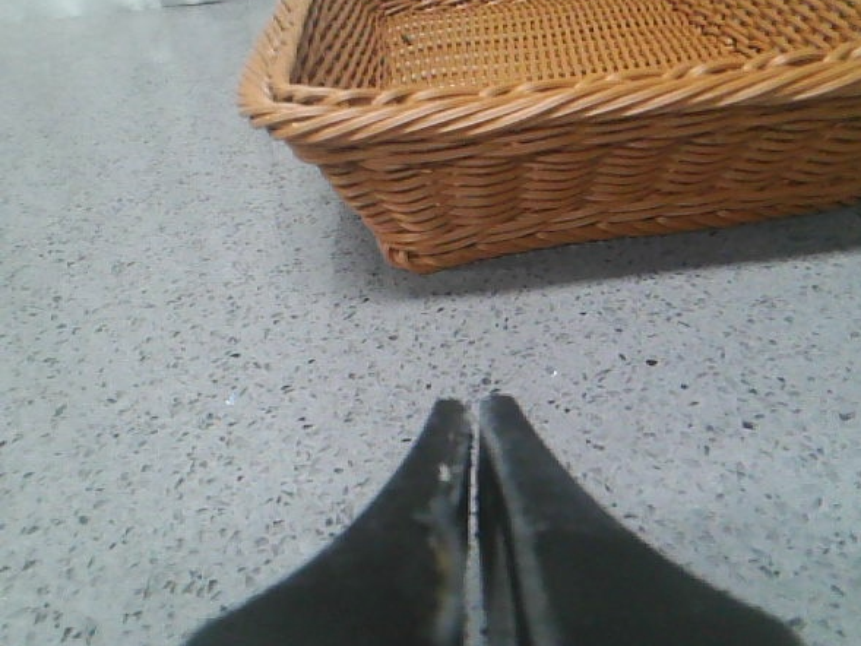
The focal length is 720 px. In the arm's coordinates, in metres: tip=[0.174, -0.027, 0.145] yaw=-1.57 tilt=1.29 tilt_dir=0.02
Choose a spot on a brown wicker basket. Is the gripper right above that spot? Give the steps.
Brown wicker basket: pixel (491, 107)
Going straight down, the gripper lands at: (473, 622)
Error right in the picture ≈ 0.007 m
Error up in the picture ≈ 0.097 m
Picture right, in the arm's axes = (cos(yaw), sin(yaw)) = (cos(-1.57), sin(-1.57)) = (0.001, -1.000)
Picture up, in the arm's axes = (-sin(yaw), cos(yaw)) = (1.000, 0.001)
Move = error right · picture right + error up · picture up = 0.007 · (0.001, -1.000) + 0.097 · (1.000, 0.001) = (0.097, -0.007) m
Goal = tip + move = (0.174, -0.027) + (0.097, -0.007) = (0.271, -0.034) m
Length of the move = √(0.097² + (-0.007)²) = 0.097 m
Lined up (within 0.02 m)? 0.097 ≥ 0.02, so no
